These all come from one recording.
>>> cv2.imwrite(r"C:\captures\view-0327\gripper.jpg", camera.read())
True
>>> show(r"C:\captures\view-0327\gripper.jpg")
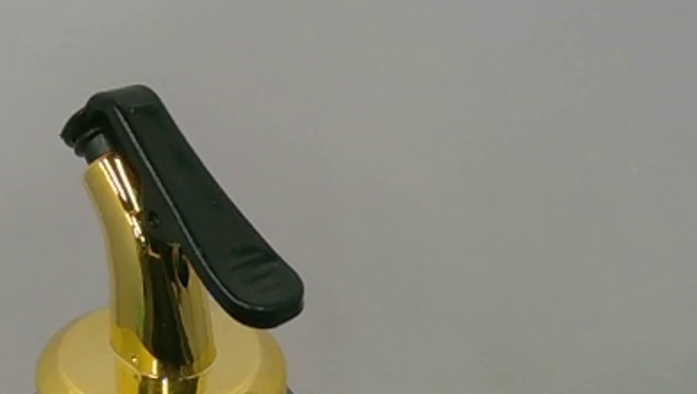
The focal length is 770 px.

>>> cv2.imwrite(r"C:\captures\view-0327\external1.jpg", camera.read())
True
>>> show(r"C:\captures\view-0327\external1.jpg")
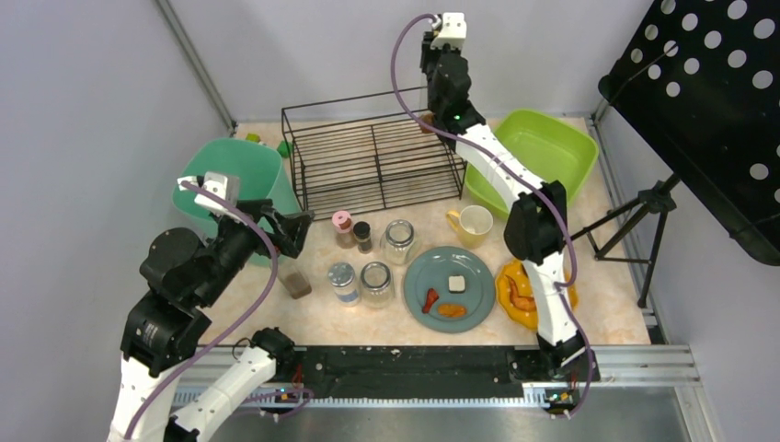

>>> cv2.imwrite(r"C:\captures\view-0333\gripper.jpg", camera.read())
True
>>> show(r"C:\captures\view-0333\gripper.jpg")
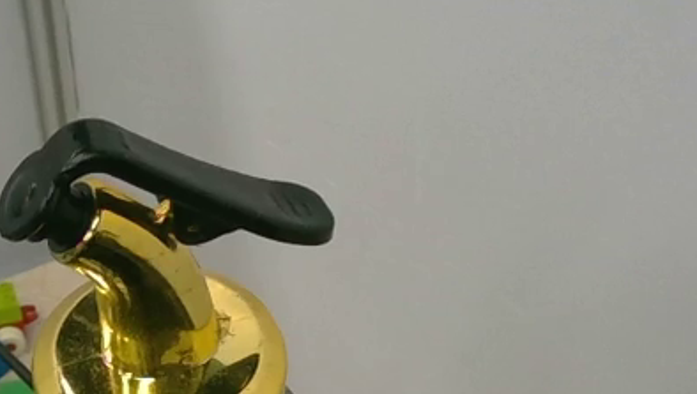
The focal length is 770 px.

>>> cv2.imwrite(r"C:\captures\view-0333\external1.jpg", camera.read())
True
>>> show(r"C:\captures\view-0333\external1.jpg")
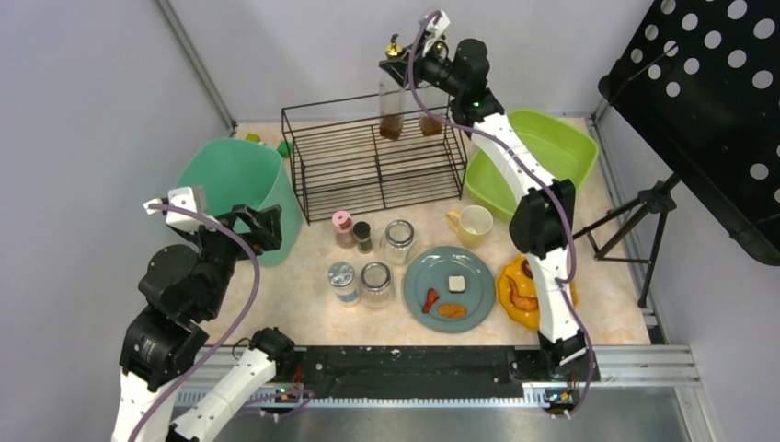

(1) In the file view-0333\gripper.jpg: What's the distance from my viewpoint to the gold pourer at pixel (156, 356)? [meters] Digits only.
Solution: 0.106
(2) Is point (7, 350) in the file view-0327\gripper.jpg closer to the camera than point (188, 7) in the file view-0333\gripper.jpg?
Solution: yes
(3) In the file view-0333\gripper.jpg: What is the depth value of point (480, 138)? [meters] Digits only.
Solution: 0.361
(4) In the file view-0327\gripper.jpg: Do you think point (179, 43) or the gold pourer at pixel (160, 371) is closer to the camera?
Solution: gold pourer at pixel (160, 371)
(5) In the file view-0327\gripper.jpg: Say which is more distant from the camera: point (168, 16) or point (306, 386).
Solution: point (306, 386)
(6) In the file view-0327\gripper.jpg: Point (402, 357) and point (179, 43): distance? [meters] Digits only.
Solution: 0.178
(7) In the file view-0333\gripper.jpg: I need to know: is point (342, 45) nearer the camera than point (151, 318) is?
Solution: no
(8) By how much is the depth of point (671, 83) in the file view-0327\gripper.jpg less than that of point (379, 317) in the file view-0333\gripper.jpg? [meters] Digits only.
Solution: 0.130
